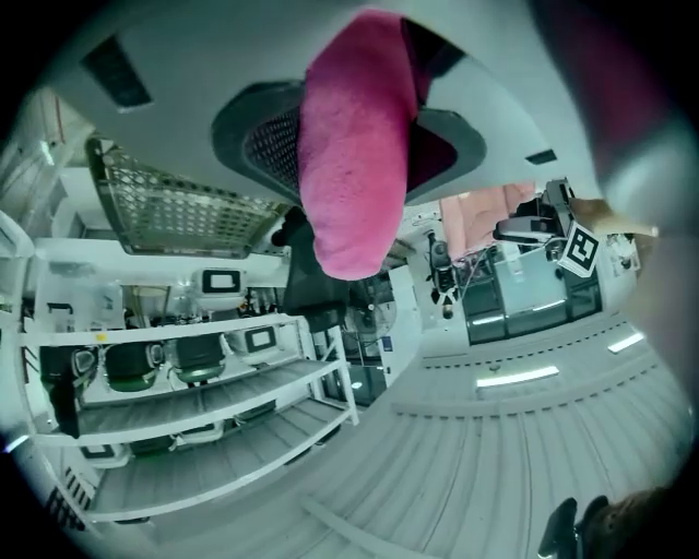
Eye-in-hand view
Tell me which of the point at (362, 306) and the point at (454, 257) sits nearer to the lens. the point at (454, 257)
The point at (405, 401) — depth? 2222 millimetres
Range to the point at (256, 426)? 972 millimetres
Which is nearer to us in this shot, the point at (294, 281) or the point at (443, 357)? the point at (294, 281)
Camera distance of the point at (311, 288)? 1030 millimetres
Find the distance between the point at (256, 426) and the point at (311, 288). 1224 millimetres
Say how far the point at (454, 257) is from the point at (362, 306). 1102 millimetres
